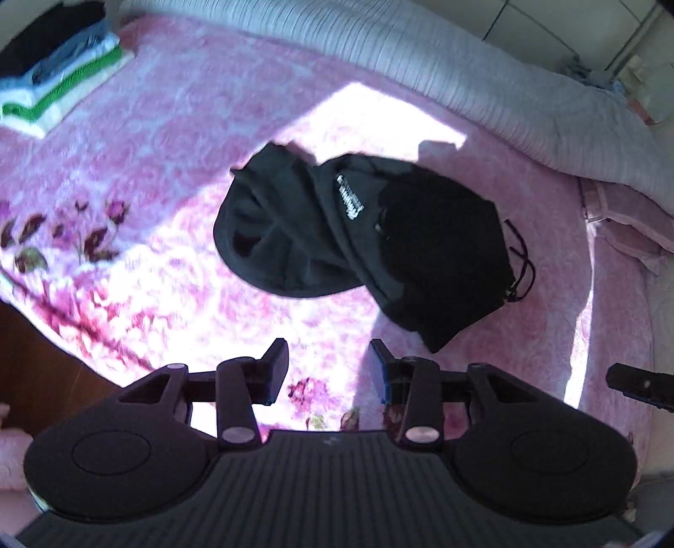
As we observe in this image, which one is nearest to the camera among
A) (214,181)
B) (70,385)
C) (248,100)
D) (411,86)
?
(70,385)

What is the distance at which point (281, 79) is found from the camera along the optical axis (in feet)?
1.97

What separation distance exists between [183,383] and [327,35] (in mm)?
810

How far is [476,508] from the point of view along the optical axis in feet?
0.13

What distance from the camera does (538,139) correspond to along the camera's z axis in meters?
0.66

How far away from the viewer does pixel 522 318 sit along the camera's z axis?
0.50 metres

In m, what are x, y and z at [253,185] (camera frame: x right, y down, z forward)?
(-0.106, -0.116, 0.406)

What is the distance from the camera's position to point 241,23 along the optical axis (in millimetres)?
619

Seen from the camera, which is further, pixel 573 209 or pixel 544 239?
pixel 573 209

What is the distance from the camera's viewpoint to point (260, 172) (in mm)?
427

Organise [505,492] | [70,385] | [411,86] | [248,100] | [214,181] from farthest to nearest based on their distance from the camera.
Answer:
[411,86]
[248,100]
[214,181]
[70,385]
[505,492]

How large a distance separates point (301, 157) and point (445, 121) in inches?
15.91

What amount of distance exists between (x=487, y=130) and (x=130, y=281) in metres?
0.86

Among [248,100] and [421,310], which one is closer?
[421,310]

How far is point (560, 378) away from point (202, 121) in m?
0.84

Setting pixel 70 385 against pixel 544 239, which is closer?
pixel 70 385

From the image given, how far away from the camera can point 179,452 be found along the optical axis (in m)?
0.05

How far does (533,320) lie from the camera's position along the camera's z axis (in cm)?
51.0

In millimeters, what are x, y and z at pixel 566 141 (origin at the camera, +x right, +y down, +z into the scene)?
(651, -361, 644)

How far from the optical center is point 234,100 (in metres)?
0.54

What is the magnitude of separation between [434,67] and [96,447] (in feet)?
2.77

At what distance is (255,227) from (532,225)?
1.985 ft

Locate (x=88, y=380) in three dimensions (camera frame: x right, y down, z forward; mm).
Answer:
(-309, 138, 295)
